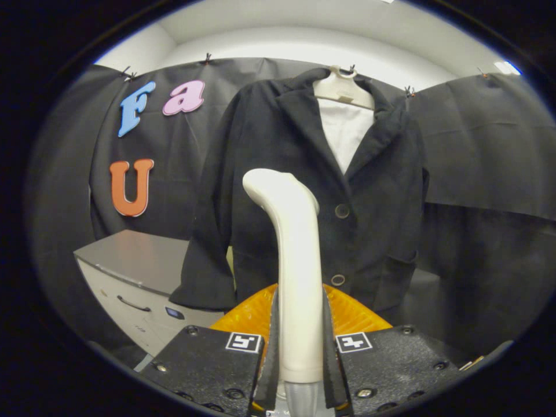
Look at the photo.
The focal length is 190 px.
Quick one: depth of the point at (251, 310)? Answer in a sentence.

The distance from the camera to the point at (251, 310) is 4 inches.

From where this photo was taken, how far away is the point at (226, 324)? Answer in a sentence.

The camera is separated from the point at (226, 324) by 3 inches.

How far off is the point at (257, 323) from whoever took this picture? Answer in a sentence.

From the lens, the point at (257, 323) is about 3 inches away.

